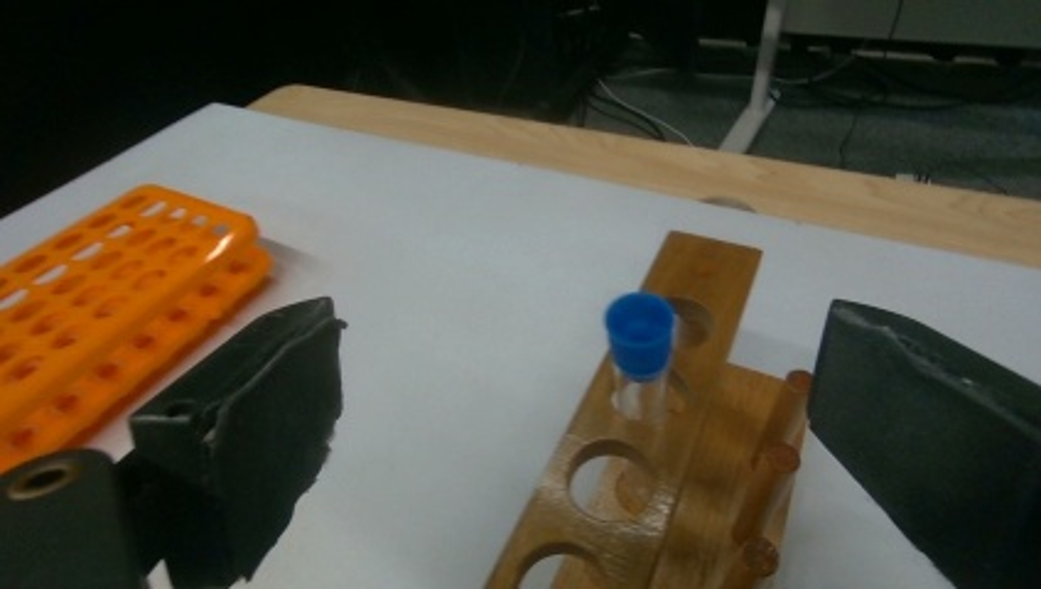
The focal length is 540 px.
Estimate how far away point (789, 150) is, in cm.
145.5
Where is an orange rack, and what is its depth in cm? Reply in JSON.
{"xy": [116, 290], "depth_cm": 29.0}
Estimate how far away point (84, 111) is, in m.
0.980
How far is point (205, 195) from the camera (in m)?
0.449
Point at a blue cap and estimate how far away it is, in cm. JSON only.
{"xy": [637, 317], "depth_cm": 12.7}
